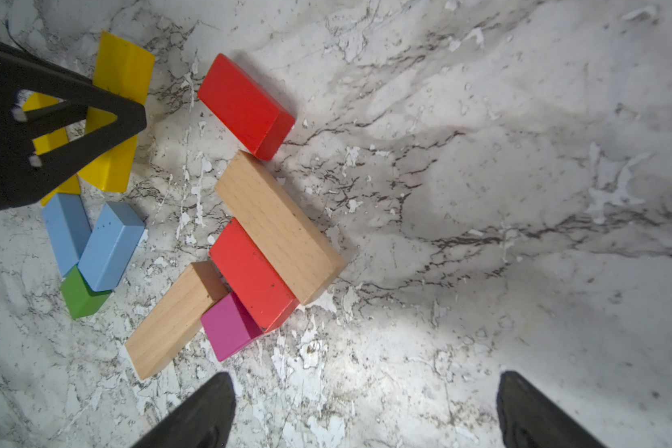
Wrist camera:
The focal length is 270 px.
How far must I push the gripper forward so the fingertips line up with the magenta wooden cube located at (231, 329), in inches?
2.3 inches
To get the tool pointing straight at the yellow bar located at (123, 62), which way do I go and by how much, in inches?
left 5.4 inches / up 4.0 inches
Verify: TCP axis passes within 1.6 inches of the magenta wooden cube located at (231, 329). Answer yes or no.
no
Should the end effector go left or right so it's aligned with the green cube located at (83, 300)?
left
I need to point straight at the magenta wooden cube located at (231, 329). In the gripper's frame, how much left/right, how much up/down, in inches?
left 3.0 inches / down 1.2 inches
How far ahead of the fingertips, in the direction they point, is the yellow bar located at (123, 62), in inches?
4.7 inches
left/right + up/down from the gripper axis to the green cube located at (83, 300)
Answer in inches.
left 8.6 inches / down 2.0 inches
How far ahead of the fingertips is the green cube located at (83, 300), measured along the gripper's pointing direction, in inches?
4.2 inches
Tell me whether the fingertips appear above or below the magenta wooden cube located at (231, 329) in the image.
below
